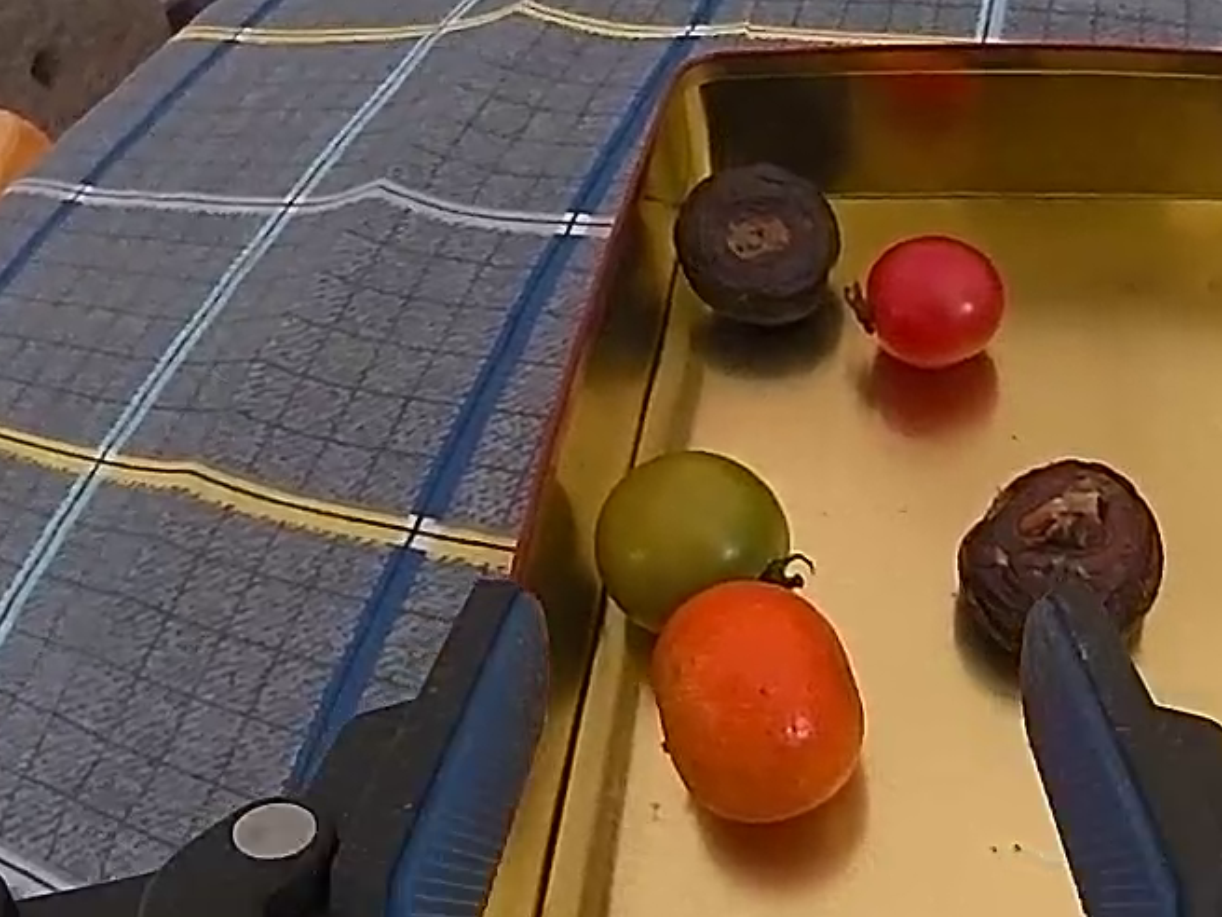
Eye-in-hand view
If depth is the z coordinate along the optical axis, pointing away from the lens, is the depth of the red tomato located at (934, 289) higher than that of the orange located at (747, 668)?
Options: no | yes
yes
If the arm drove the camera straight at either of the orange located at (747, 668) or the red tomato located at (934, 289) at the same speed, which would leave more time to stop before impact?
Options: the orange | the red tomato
the red tomato
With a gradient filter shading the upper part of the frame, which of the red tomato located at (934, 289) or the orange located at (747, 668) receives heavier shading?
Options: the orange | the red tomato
the red tomato
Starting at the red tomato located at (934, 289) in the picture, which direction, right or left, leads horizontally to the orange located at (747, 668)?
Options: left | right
left
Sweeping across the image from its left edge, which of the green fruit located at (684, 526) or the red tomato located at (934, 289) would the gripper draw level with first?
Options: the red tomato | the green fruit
the green fruit
